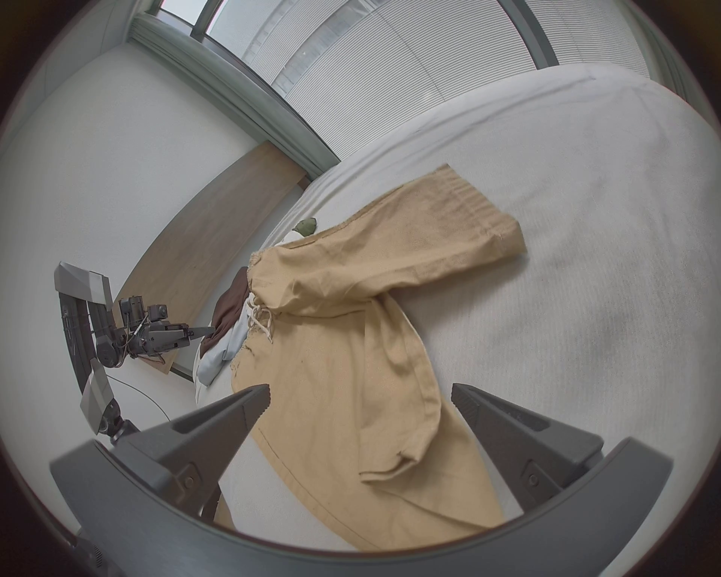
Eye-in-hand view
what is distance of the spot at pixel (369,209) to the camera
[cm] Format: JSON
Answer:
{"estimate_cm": 35.2}
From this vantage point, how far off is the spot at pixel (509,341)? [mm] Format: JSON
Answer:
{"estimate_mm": 101}
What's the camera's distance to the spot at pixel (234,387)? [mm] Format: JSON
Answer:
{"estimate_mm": 285}
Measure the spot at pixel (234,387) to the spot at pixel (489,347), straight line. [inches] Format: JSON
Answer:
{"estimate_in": 14.9}
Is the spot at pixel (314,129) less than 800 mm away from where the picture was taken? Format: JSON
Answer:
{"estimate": false}
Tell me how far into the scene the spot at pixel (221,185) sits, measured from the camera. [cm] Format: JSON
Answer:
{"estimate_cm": 88.5}
